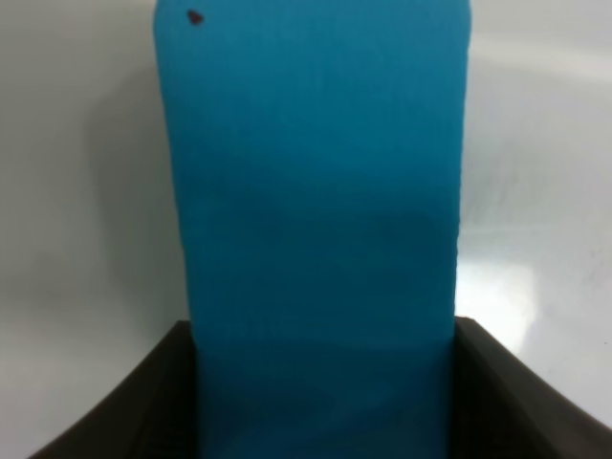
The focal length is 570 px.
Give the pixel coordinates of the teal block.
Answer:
[316, 211]

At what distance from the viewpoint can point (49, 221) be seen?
0.449 feet

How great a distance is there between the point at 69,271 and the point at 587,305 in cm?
13.2

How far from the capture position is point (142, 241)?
5.46 inches

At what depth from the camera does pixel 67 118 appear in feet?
0.442

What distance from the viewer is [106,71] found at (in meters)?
0.133

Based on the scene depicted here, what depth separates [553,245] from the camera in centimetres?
15.0

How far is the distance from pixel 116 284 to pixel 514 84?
0.109m

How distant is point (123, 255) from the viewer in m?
0.139

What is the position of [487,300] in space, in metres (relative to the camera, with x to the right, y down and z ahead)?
(0.048, 0.018, 0.152)

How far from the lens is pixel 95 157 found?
0.444ft

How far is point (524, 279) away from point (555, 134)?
38 mm

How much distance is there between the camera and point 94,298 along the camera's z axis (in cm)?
14.1

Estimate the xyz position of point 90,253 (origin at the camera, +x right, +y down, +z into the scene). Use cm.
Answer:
(-5.1, 0.5, 13.8)
